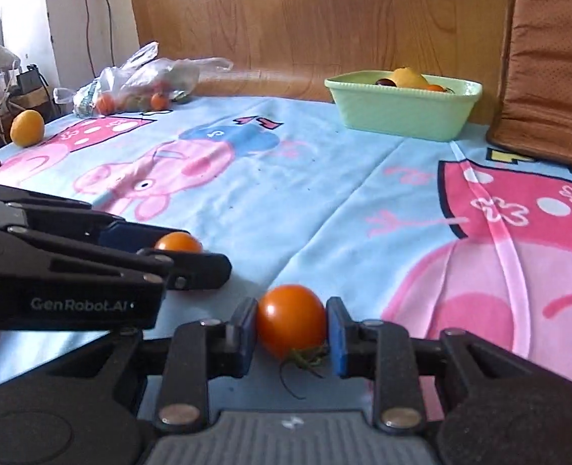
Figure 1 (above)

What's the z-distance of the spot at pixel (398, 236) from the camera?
~21.7 centimeters
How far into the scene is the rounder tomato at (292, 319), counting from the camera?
~12.9 centimeters
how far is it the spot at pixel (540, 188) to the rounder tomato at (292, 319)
~24.7 centimeters
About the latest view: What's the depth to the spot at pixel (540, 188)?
~25.2 centimeters
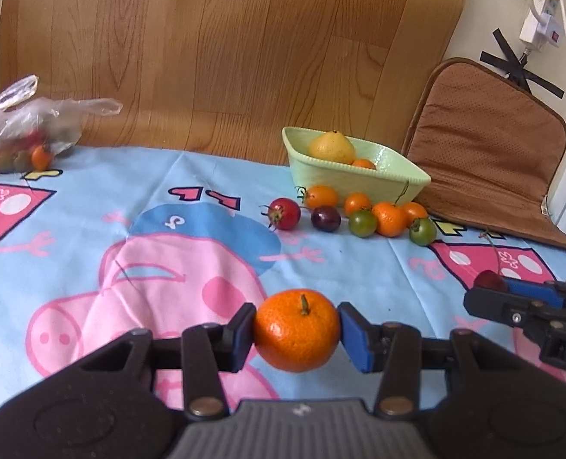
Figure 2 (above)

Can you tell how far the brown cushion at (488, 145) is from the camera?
~46.0 centimeters
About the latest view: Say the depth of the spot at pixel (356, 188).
~33.8 centimeters
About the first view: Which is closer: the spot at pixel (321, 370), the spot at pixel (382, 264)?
the spot at pixel (321, 370)
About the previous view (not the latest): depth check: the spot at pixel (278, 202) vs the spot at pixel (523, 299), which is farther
the spot at pixel (278, 202)
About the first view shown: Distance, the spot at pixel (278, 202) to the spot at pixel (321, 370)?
~15.5 centimeters
